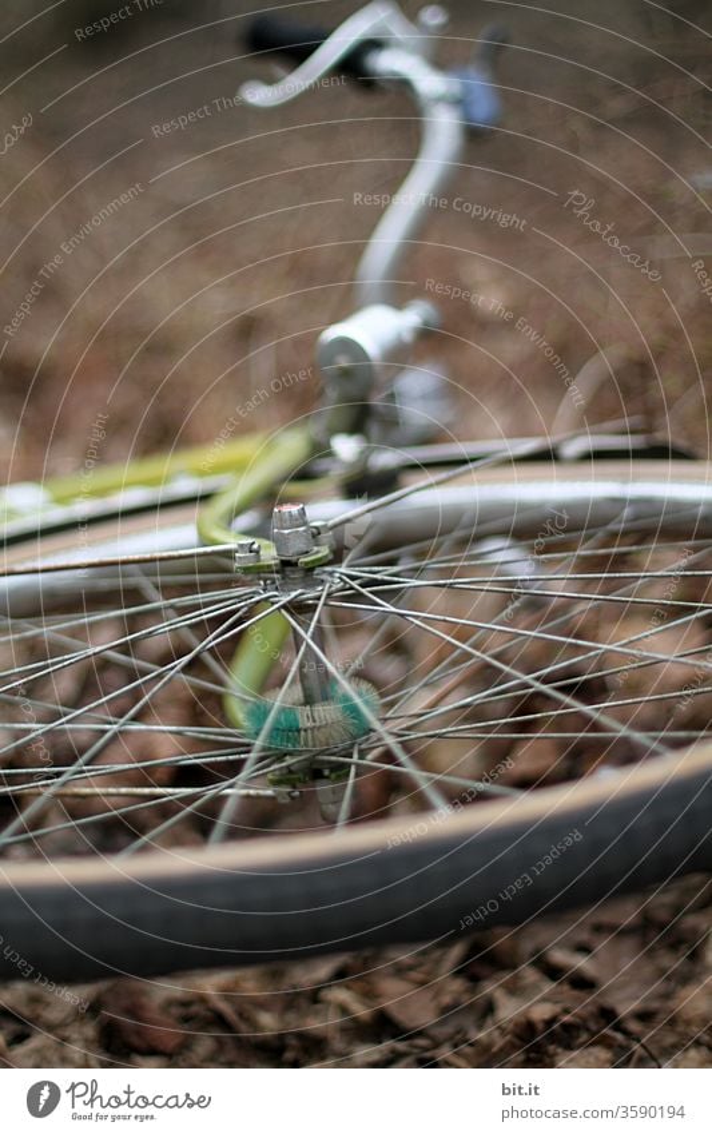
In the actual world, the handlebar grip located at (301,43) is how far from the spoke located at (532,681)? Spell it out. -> Two feet
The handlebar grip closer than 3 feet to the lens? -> No
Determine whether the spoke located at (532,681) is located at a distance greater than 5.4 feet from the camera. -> No
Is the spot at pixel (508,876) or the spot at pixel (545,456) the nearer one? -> The spot at pixel (508,876)
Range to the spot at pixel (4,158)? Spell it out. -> Seven feet
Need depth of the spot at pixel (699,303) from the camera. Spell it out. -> Six feet
